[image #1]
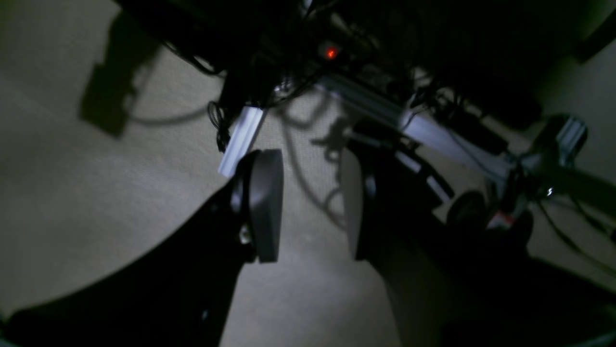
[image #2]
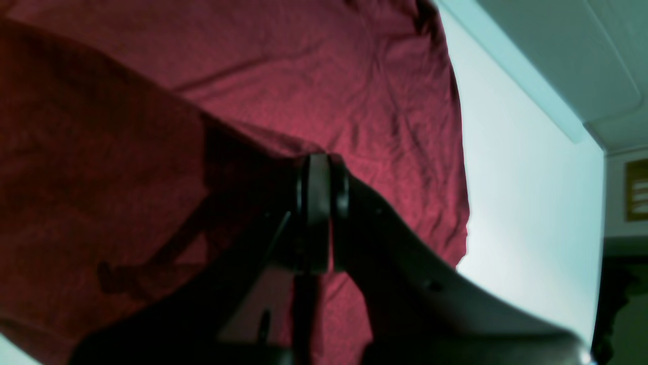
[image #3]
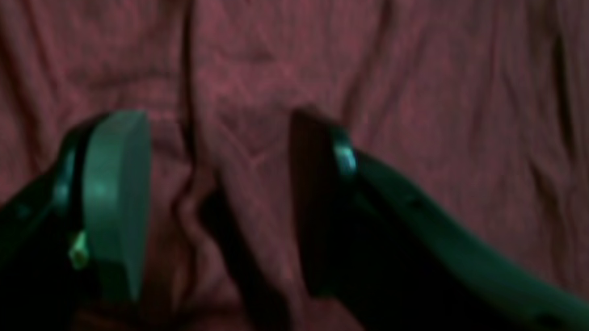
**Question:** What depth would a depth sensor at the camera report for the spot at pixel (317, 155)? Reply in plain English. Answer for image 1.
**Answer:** The range from the camera to the spot at pixel (317, 155) is 0.246 metres.

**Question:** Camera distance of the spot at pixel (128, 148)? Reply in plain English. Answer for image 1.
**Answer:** Seen from the camera, the spot at pixel (128, 148) lies at a depth of 0.240 metres.

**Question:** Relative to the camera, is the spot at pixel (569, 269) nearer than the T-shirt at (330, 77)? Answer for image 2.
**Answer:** no

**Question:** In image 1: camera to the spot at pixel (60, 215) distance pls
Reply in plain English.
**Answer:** Relative to the camera, the spot at pixel (60, 215) sits at a depth of 0.269 metres.

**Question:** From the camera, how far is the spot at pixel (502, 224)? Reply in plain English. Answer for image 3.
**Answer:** The spot at pixel (502, 224) sits 0.200 metres from the camera.

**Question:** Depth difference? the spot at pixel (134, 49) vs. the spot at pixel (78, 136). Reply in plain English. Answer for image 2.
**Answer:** The depth gap between the spot at pixel (78, 136) and the farther spot at pixel (134, 49) is 0.035 metres.

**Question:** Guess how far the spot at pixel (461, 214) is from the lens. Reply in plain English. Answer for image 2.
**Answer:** The spot at pixel (461, 214) lies at roughly 0.301 metres from the camera.

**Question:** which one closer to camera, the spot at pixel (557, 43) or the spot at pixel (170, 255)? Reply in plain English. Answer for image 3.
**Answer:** Of the spot at pixel (557, 43) and the spot at pixel (170, 255), the shallower in depth is the spot at pixel (170, 255).

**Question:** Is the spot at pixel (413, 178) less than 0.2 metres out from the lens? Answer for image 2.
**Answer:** no

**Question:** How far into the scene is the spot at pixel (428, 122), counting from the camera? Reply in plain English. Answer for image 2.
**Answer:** The spot at pixel (428, 122) lies at roughly 0.308 metres from the camera.

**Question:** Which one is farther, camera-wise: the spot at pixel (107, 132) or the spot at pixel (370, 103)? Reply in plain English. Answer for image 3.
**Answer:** Looking at the spot at pixel (107, 132) and the spot at pixel (370, 103), the one further back is the spot at pixel (370, 103).

